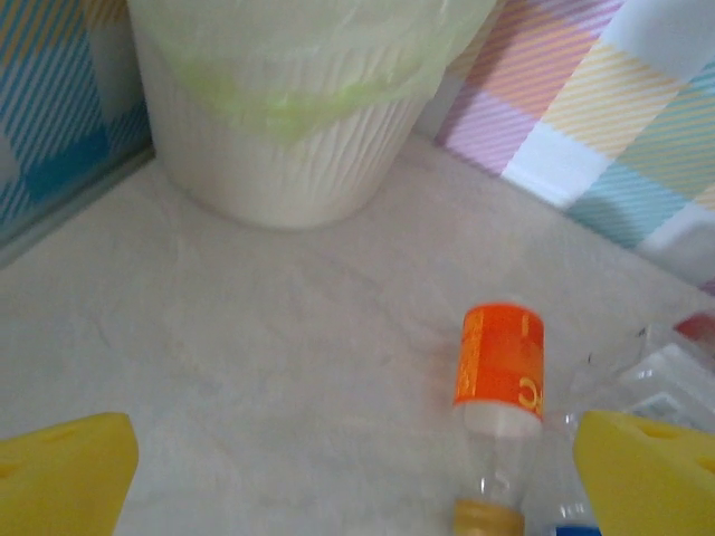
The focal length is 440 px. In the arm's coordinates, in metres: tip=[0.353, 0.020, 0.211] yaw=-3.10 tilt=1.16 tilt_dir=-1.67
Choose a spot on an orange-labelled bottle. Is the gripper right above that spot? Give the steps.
Orange-labelled bottle: at (498, 356)
Where the gripper would land: below the picture
Offset right in the picture ≈ 0.143 m
Offset up in the picture ≈ 0.106 m
Picture right, in the arm's axes = (cos(yaw), sin(yaw)) = (cos(-3.10), sin(-3.10)) = (-0.999, -0.042)
Picture up, in the arm's axes = (-sin(yaw), cos(yaw)) = (0.042, -0.999)
Move = offset right * picture right + offset up * picture up = 0.143 * (-0.999, -0.042) + 0.106 * (0.042, -0.999) = (-0.138, -0.112) m
Goal = tip + move = (0.353, 0.020) + (-0.138, -0.112) = (0.215, -0.092) m
Distance to move = sqrt((-0.138)^2 + (-0.112)^2) = 0.178 m
Lined up (within 0.02 m)? 0.178 >= 0.02, so no
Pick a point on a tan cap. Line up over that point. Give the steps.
Tan cap: at (488, 516)
Where the gripper would land: below the picture
Offset right in the picture ≈ 0.126 m
Offset up in the picture ≈ 0.015 m
Picture right, in the arm's axes = (cos(yaw), sin(yaw)) = (cos(-3.10), sin(-3.10)) = (-0.999, -0.042)
Picture up, in the arm's axes = (-sin(yaw), cos(yaw)) = (0.042, -0.999)
Move = offset right * picture right + offset up * picture up = 0.126 * (-0.999, -0.042) + 0.015 * (0.042, -0.999) = (-0.125, -0.020) m
Goal = tip + move = (0.353, 0.020) + (-0.125, -0.020) = (0.228, 0.000) m
Distance to move = sqrt((-0.125)^2 + (-0.020)^2) = 0.127 m
Lined up to begin with (within 0.02 m)? 0.127 >= 0.02, so no
